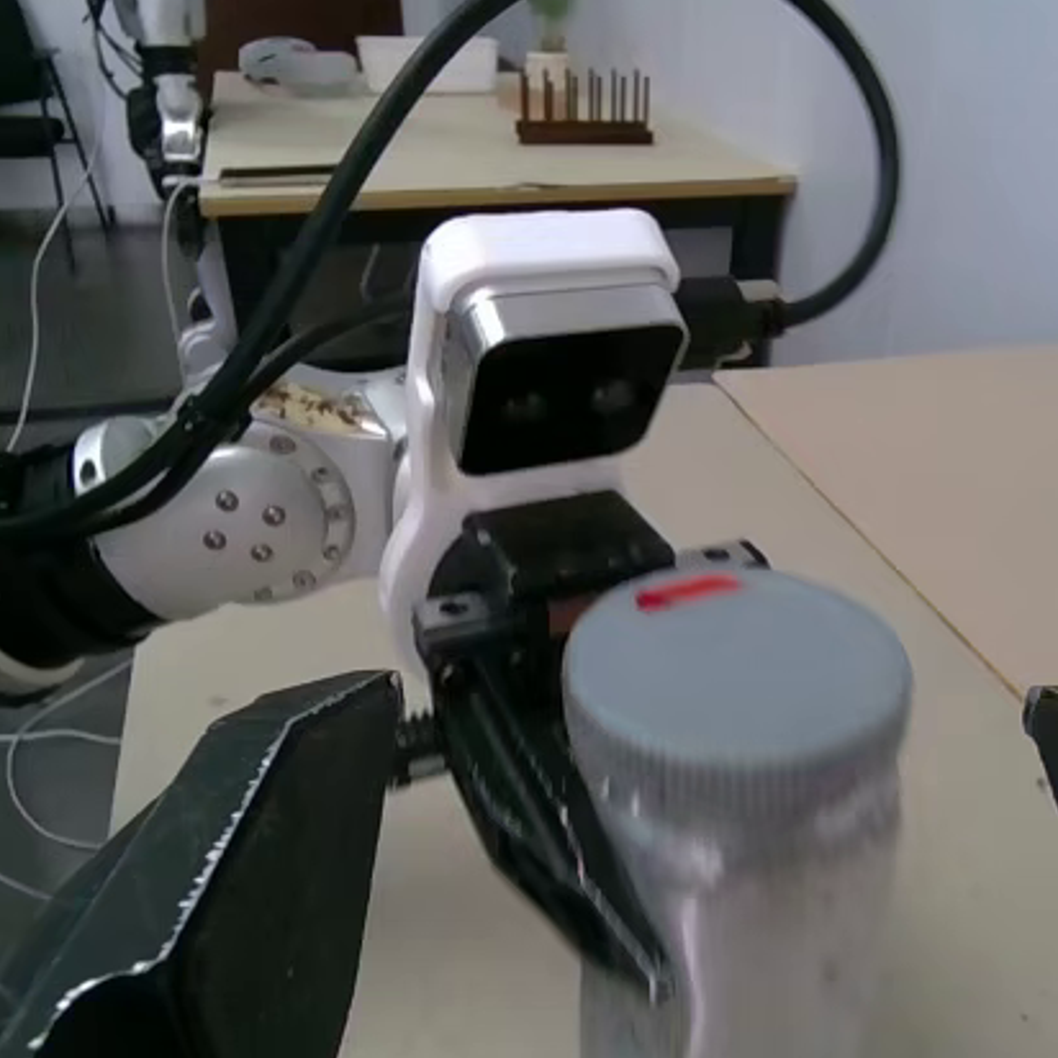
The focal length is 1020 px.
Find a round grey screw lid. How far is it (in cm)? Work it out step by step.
Position in the image: (728, 689)
Edges: (566, 694), (910, 694)
Apparent size = 910 - 566 = 344 px
Real size ~ 4.3 cm
Distance = focal length * real size / apparent size = 1020 * 4.3 / 344 = 12.8 cm
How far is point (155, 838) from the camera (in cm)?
6.6
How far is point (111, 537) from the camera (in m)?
0.25
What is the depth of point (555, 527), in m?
0.20
